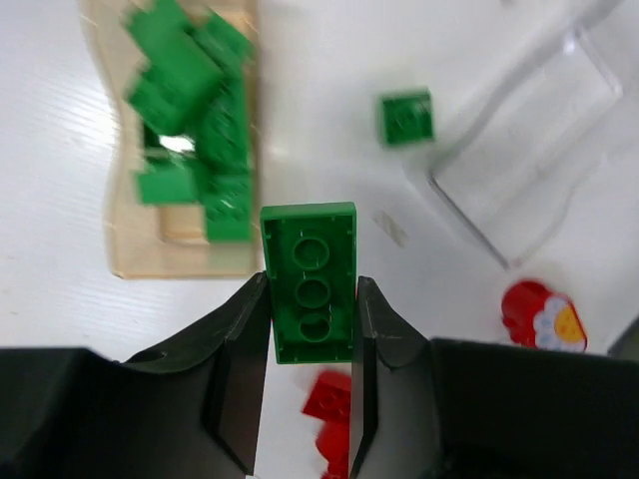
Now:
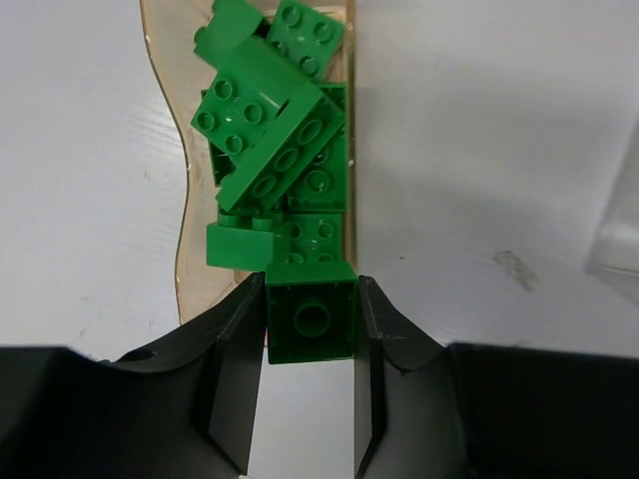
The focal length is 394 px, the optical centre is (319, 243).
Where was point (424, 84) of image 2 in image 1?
[319, 80]
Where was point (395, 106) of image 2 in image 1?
[296, 96]
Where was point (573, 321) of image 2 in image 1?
[433, 270]
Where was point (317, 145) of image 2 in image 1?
[231, 120]
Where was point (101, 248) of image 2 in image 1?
[30, 210]
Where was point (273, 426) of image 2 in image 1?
hidden
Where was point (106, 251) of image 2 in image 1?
[36, 213]
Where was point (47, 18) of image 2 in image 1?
out of view
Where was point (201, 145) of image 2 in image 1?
[131, 118]
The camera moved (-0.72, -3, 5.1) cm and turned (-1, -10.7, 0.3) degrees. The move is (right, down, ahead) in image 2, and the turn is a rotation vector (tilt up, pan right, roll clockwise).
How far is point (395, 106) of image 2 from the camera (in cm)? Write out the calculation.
Match in image 1: (296, 96)
Lens distortion: small
With the camera's turn undone = (296, 96) rotated by (1, 10.7, -0.3) degrees = (369, 87)
Disparity in x = 369 - 395 = -26 px
Pixels from centre = 369 - 319 = 50 px
Depth = (focal length × move right - pixels from centre × move ahead) / disparity = (394 × (-0.72) - 50 × 5.1) / (-26) = (-283.68 - 255) / (-26) = -538.68 / (-26) = 20.7 cm
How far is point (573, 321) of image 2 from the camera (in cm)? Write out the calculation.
Match in image 1: (433, 270)
Lens distortion: small
With the camera's turn undone = (433, 270) rotated by (1, 10.7, -0.3) degrees = (518, 264)
Disparity in y = 264 - 321 = -57 px
Pixels from centre = 264 - 243 = 21 px
Depth = (focal length × move down - pixels from centre × move ahead) / disparity = (394 × (-3) - 21 × 5.1) / (-57) = (-1182 - 107.1) / (-57) = -1289.1 / (-57) = 22.6 cm
